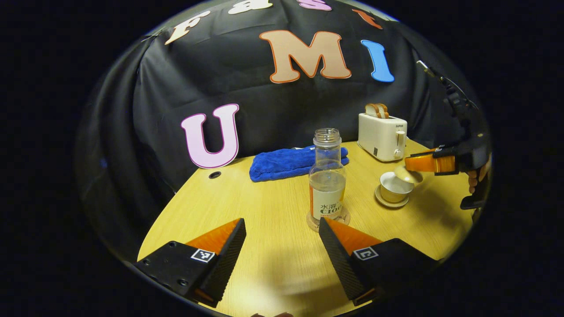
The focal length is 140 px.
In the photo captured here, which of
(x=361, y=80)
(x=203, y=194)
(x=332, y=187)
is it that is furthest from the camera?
(x=361, y=80)

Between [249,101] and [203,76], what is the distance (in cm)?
25.1

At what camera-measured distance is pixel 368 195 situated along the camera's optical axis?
0.887ft

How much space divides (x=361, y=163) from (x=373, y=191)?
0.16m

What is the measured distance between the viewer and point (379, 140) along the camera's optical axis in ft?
1.22

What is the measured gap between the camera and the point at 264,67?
419 millimetres

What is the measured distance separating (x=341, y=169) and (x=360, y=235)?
0.12 metres

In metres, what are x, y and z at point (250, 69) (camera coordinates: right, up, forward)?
(-0.122, 0.393, 0.421)

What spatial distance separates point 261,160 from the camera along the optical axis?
464 millimetres

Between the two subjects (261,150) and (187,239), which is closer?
(187,239)

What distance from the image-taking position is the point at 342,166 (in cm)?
19.0

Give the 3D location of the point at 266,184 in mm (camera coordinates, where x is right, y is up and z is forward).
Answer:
(-44, -76, 389)

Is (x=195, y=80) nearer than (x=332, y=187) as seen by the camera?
No

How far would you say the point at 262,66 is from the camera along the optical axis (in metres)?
0.42

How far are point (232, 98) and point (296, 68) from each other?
28.3 cm

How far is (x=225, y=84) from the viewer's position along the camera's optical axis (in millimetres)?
447

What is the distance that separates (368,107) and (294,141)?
0.35 m

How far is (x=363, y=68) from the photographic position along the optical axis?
1.302 ft

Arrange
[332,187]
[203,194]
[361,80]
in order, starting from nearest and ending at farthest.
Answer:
[332,187] < [203,194] < [361,80]

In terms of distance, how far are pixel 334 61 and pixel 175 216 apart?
31.80 inches

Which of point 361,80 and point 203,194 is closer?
point 203,194

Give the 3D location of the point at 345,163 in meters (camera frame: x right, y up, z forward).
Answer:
(0.200, -0.010, 0.415)

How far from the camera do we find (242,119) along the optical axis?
53.2 centimetres
